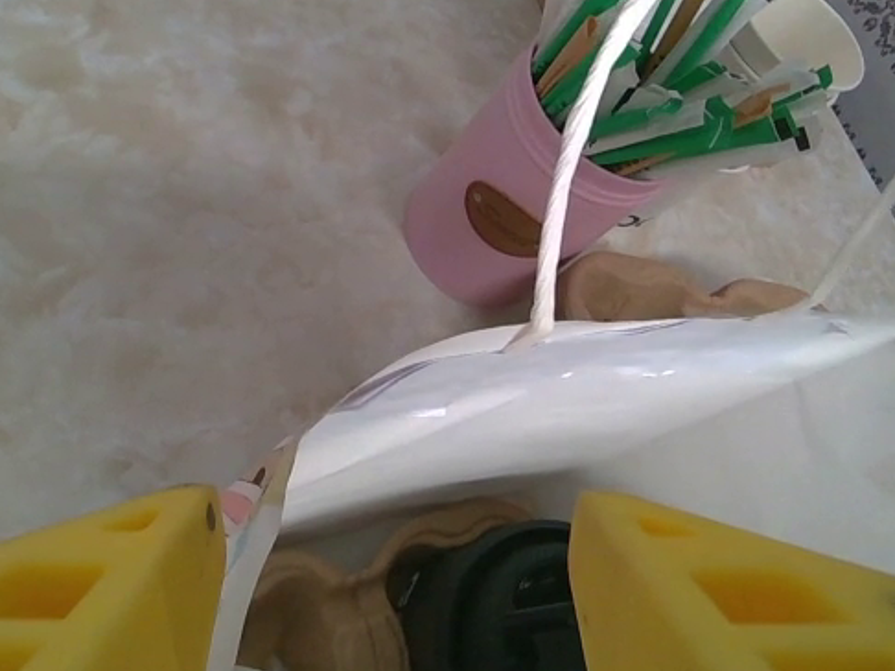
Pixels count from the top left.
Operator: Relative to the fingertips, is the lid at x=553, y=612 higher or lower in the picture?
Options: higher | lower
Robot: lower
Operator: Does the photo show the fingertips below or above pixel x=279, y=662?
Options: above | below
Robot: above
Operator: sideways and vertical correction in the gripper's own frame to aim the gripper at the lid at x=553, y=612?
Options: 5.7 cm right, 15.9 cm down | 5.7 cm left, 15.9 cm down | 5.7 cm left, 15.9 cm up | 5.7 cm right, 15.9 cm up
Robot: 5.7 cm right, 15.9 cm down
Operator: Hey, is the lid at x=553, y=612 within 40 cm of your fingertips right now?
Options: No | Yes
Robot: Yes
